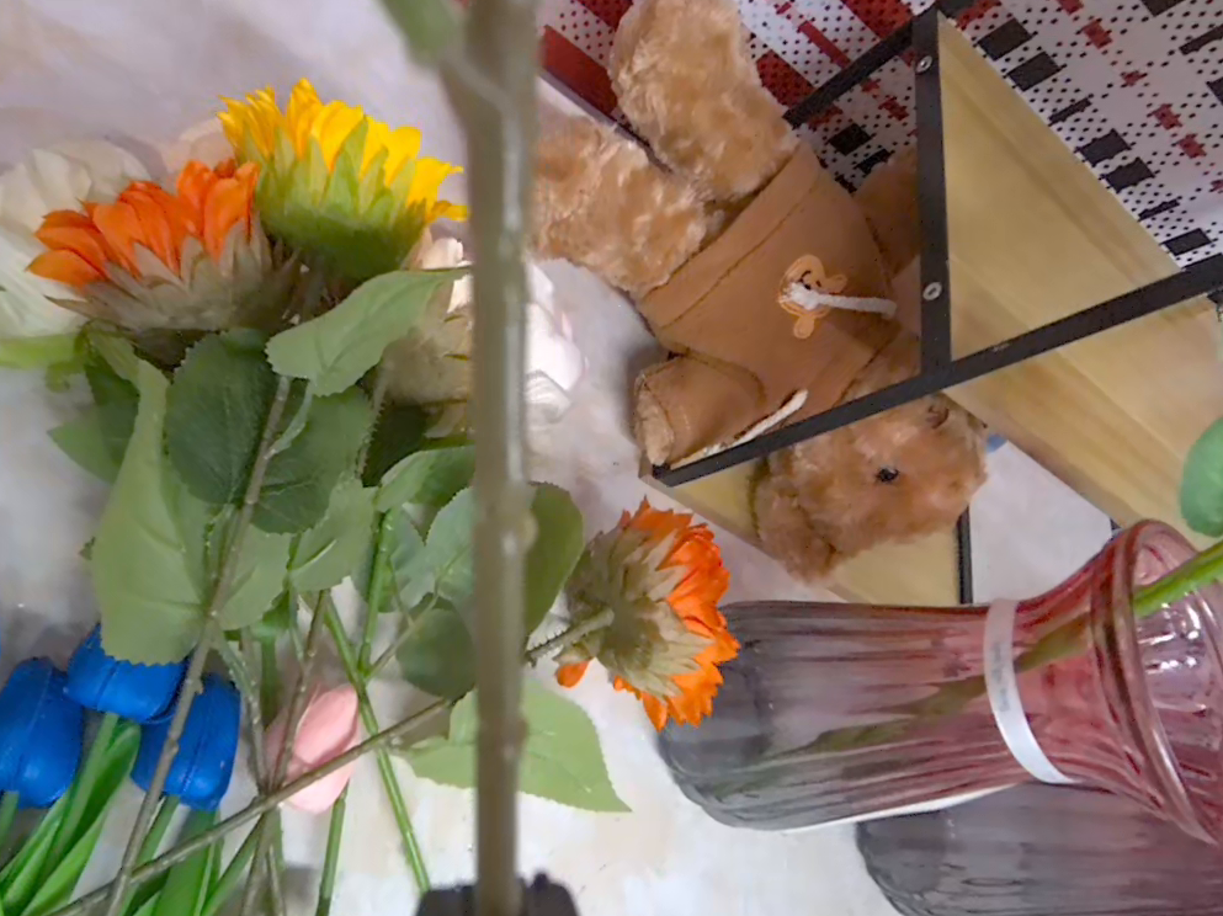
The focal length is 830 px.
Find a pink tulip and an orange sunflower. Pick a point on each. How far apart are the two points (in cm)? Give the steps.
Pink tulip: at (324, 733), depth ≈ 29.7 cm
Orange sunflower: at (653, 579), depth ≈ 34.9 cm
Offset in the image plane ≈ 13.5 cm
Depth offset = 34.9 − 29.7 = 5.2 cm
Distance = √(offset in the image plane² + depth offset²) = √(13.5² + 5.2²) = 14.5 cm
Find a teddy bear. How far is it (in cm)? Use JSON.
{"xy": [760, 266], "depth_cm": 41.8}
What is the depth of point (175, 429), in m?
0.263
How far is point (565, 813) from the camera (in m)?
0.381
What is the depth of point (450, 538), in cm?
37.1
